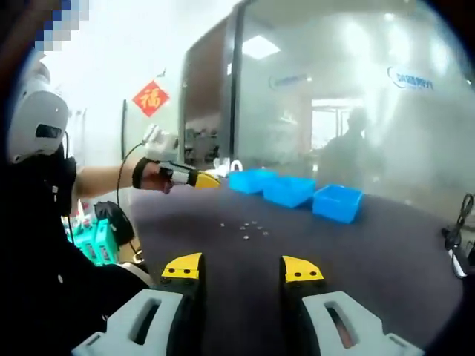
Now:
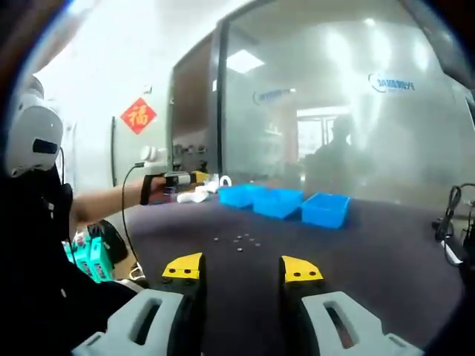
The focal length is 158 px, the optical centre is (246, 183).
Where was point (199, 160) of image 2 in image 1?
[211, 144]
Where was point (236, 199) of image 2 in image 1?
[246, 185]
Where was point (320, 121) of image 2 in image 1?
[335, 112]
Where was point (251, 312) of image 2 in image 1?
[252, 307]
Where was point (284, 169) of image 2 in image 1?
[297, 157]
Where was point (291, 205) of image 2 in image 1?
[302, 194]
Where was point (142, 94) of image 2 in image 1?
[155, 77]
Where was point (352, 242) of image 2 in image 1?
[362, 240]
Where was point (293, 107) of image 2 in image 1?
[308, 96]
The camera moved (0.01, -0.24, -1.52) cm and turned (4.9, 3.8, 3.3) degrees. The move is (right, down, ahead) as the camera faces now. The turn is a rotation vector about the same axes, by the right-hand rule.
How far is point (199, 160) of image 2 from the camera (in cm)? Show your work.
Match in image 1: (211, 144)
Lens distortion: small
With the camera's turn undone = (211, 144) rotated by (-4.9, -3.8, -3.3) degrees = (199, 160)
Shift in x = 199 - 199 = 0 px, too small to triangulate
Estimated depth ≈ 142.7 cm
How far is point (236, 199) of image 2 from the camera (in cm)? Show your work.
Match in image 1: (246, 185)
Lens distortion: small
With the camera's turn undone = (246, 185) rotated by (-4.9, -3.8, -3.3) degrees = (236, 199)
Shift in x = 236 - 236 = 0 px, too small to triangulate
Estimated depth ≈ 55.4 cm
